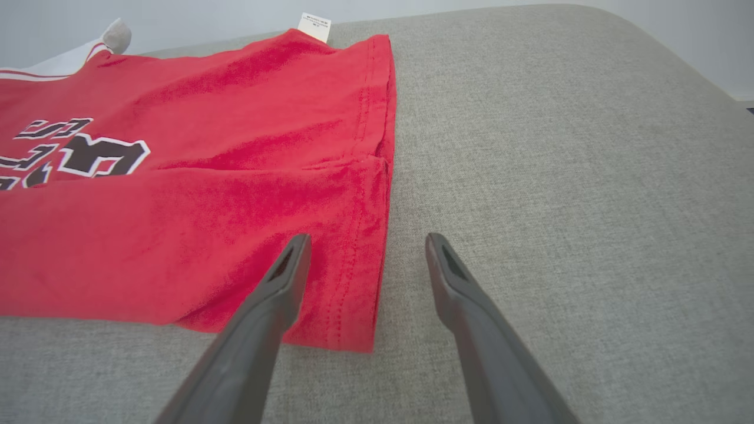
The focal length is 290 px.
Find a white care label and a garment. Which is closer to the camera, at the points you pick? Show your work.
White care label: at (313, 25), depth ≈ 23.9 cm
Garment: at (189, 158), depth ≈ 15.8 cm
Compare the depths: 15.8 < 23.9
Closer to the camera: garment
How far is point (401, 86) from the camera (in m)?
0.21
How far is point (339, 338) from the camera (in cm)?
11.2
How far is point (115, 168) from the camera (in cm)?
16.1
